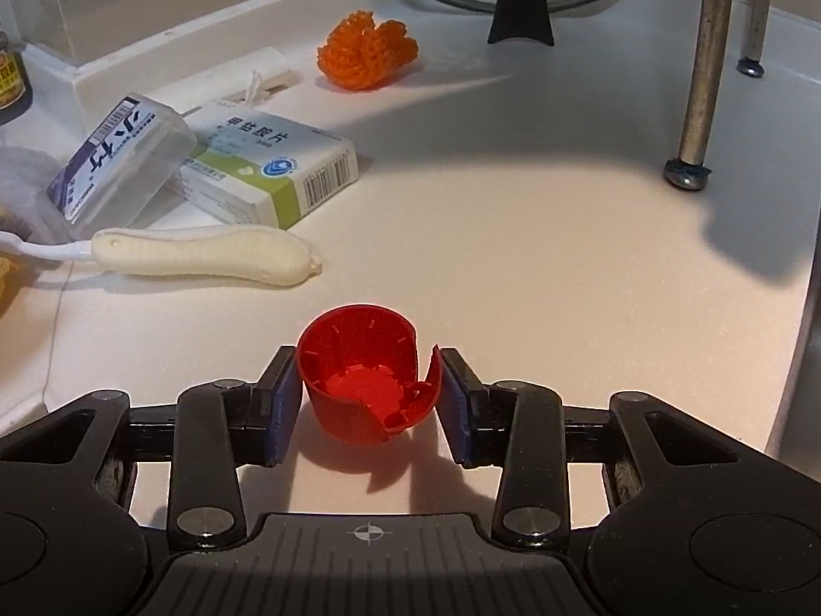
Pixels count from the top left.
In a coordinate system for this image where y increases upward, would the orange scrubber get a lower y value than the broken red cap @ 358,368?
No.
Reading the picture as a north-up map, is the broken red cap @ 358,368 further north than the orange scrubber?
No.
Suppose we store range-from-camera for the broken red cap @ 358,368 and the orange scrubber. Which gets the maximum of the two ranges, the orange scrubber or the broken red cap @ 358,368?
The orange scrubber.
